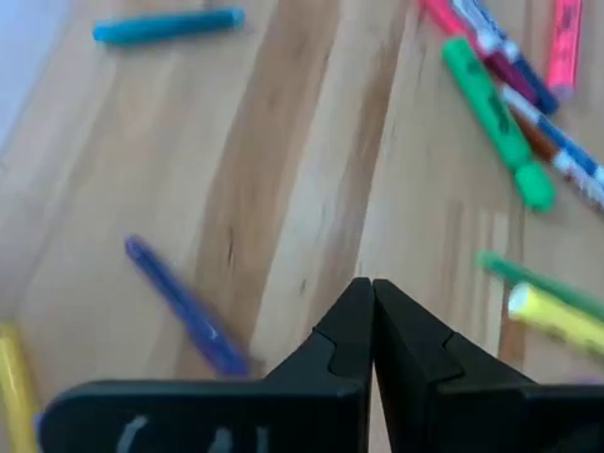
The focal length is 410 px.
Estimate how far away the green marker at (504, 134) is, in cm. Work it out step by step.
True span: about 12.8 cm
Opposite edges: (450, 39), (547, 209)
Span in pixels = sqrt((547 - 450)^2 + (209 - 39)^2) = 196 px
Distance = focal length * true span / span in pixels = 410 * 12.8 / 196 = 26.8 cm
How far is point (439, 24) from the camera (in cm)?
28.6
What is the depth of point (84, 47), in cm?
23.7
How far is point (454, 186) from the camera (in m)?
0.250
